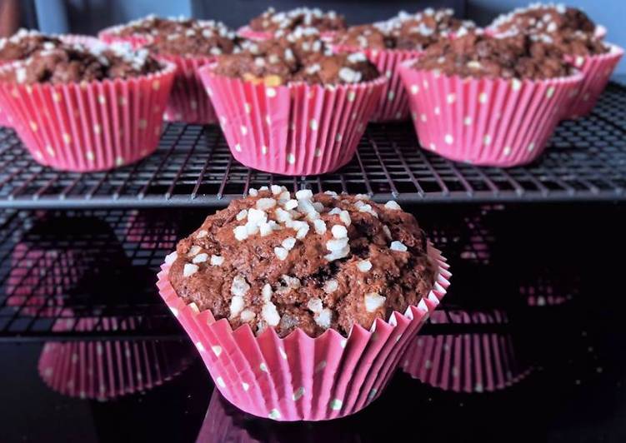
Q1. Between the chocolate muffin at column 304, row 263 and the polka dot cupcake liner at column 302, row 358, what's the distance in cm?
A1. 2.3cm

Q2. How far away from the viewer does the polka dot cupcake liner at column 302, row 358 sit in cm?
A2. 22.0cm

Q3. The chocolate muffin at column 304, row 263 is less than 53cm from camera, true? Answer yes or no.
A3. Yes

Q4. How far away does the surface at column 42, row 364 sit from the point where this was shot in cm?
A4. 26.8cm

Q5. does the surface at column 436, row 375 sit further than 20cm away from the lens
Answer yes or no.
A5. Yes

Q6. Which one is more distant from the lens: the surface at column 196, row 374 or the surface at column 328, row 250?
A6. The surface at column 196, row 374

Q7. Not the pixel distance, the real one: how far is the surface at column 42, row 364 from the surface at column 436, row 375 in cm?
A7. 11.6cm

